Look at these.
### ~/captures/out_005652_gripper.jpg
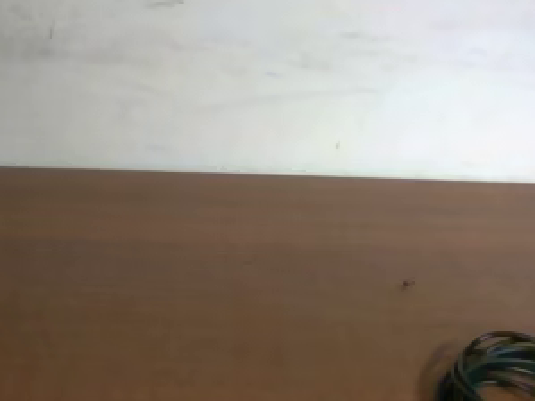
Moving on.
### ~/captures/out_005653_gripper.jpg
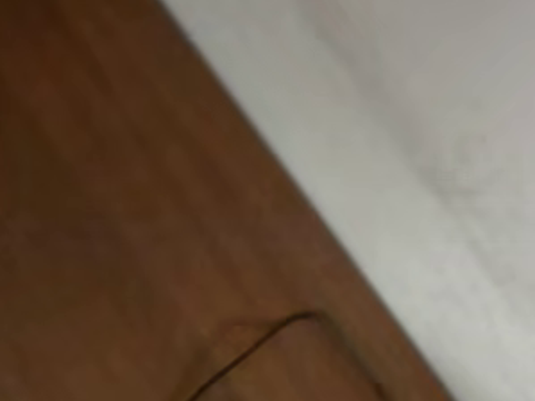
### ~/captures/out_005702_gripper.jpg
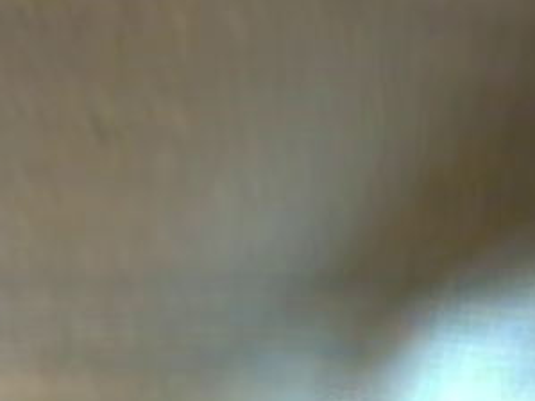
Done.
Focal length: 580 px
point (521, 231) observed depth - 27.8 centimeters
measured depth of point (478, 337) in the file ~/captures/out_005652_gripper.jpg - 39.8 centimeters
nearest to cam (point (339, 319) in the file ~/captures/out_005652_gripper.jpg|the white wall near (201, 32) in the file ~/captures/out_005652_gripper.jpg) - Point (339, 319) in the file ~/captures/out_005652_gripper.jpg
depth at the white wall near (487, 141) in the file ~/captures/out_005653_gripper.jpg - 36.3 centimeters
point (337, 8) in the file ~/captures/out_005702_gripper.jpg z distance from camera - 22.5 centimeters
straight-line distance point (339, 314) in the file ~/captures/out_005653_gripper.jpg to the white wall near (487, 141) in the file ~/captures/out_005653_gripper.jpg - 19.2 centimeters
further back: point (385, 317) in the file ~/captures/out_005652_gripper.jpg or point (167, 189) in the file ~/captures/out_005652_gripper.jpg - Point (167, 189) in the file ~/captures/out_005652_gripper.jpg
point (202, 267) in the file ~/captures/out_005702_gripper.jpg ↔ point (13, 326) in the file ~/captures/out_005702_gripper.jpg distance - 8.5 centimeters
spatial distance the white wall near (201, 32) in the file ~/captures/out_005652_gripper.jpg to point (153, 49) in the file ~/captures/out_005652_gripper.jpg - 5.0 centimeters
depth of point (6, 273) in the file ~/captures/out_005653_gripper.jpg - 38.2 centimeters
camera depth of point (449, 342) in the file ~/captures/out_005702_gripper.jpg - 28.9 centimeters
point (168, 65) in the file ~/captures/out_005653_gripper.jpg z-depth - 48.8 centimeters
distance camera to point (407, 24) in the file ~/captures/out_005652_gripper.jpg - 58.6 centimeters
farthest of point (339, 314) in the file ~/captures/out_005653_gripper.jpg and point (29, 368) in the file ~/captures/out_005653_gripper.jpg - Point (339, 314) in the file ~/captures/out_005653_gripper.jpg
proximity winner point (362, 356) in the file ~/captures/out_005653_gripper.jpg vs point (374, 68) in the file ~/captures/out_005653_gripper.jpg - Point (374, 68) in the file ~/captures/out_005653_gripper.jpg
